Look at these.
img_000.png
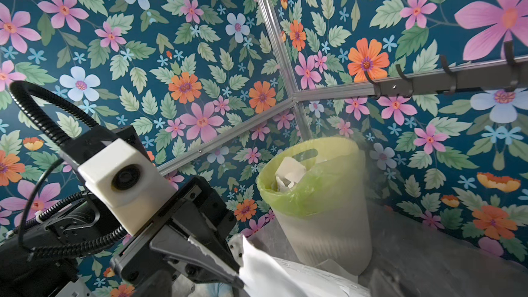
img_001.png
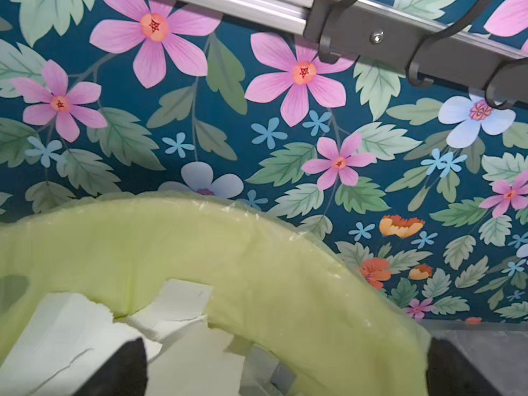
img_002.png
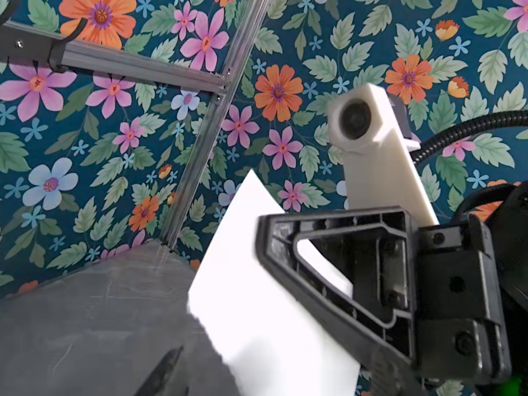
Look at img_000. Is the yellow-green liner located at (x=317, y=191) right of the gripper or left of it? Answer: right
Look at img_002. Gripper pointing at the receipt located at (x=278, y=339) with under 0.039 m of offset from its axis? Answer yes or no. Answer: Yes.
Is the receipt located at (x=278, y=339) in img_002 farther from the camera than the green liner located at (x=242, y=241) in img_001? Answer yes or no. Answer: No.
